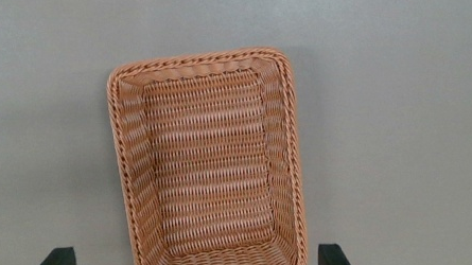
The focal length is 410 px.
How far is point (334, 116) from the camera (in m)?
0.606
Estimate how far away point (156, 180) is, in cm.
61.4
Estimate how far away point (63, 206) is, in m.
0.617
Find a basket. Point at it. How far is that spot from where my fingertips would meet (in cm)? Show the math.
Where the fingertips would meet: at (198, 252), depth ≈ 16.4 cm
Basket: at (205, 122), depth ≈ 60.1 cm
Ahead = object depth - fingertip depth = 60.1 - 16.4 = 43.7 cm
Right of the fingertips ≈ -1.8 cm
Down from the fingertips ≈ -3.2 cm
Distance = √(ahead² + right² + down²) = √(43.7² + (-1.8)² + (-3.2)²) = 43.9 cm
